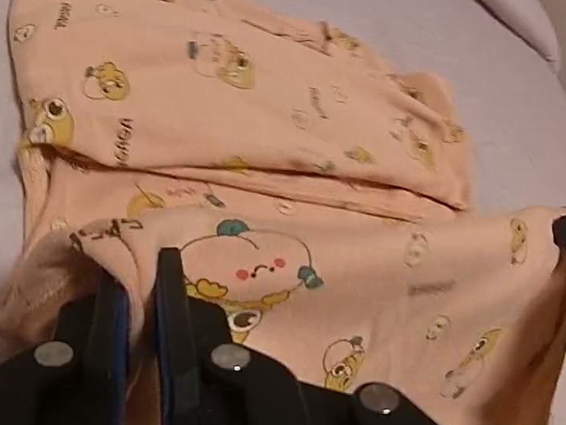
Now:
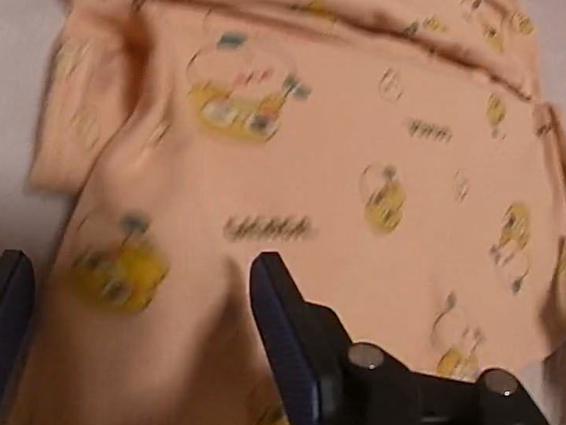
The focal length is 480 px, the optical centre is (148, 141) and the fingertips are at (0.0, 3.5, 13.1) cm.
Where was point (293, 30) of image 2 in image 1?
[213, 184]
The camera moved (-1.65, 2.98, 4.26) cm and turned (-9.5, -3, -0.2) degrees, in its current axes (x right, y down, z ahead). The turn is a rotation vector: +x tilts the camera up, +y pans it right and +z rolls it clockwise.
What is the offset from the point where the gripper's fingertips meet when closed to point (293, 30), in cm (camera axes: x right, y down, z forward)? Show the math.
Match in image 1: (213, 184)
Lens distortion: too large to triangulate
Depth by eye ≈ 19.5 cm
Right of the camera ≈ 6.2 cm
Down from the camera ≈ -4.8 cm
Offset = (right, down, depth) - fingertips = (6.2, -4.8, 19.5) - (0.0, 3.5, 13.1) = (6.2, -8.3, 6.4) cm
Is that point where the fingertips would close? no
